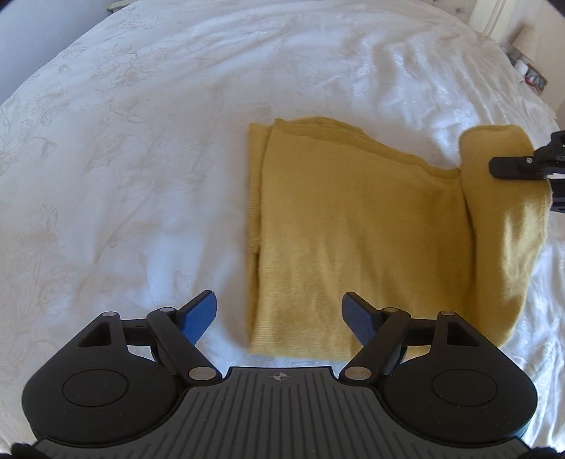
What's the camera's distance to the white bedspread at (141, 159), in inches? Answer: About 9.6 inches from the camera.
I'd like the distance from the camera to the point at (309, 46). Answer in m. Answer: Approximately 0.389 metres.
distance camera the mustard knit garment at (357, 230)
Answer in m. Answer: Depth: 0.236 metres.
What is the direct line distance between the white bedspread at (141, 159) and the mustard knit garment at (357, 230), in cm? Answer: About 23.2 centimetres, straight-line.
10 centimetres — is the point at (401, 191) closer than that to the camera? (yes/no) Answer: no
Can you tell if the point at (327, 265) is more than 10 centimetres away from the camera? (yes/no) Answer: yes
